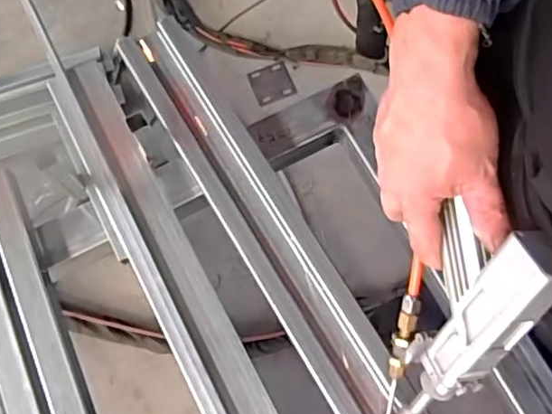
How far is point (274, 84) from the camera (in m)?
1.532
